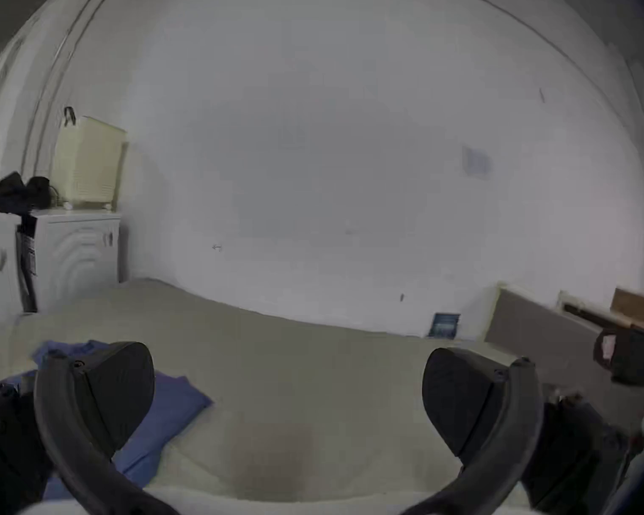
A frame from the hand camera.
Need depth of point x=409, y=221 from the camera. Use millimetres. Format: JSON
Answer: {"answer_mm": 1147}
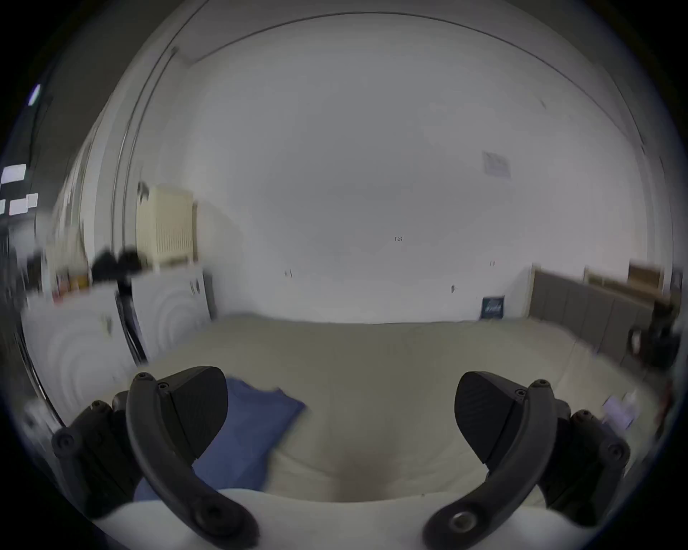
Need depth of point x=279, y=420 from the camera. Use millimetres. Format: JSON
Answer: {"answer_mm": 420}
